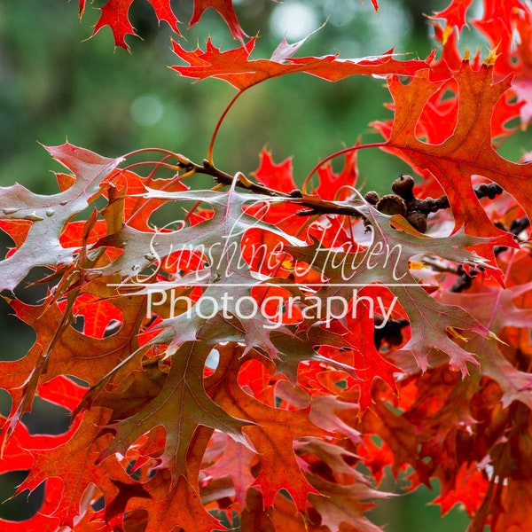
Not the length, the width: how wide is the acorn near (391,205)?

0.5 inches

Estimate the real-world distance between the acorn near (391,205) and the red oak leaf near (282,65).

It's about 3.1 inches.

